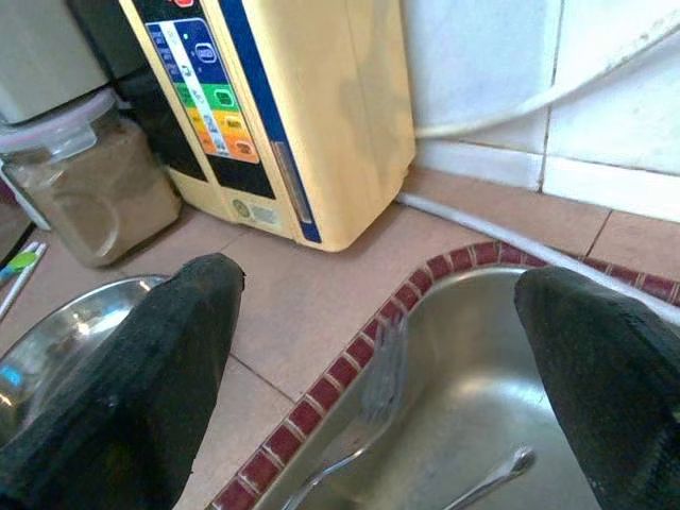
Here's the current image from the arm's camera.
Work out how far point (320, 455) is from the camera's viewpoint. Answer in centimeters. 27.2cm, roughly.
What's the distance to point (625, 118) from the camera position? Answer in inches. It's roughly 11.6in from the lens.
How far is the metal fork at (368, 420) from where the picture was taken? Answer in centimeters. About 30.8cm from the camera.
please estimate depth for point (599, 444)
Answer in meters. That's 0.071m.
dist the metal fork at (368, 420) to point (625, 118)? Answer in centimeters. Straight line: 28.3cm.
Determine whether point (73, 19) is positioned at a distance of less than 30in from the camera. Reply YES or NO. YES.
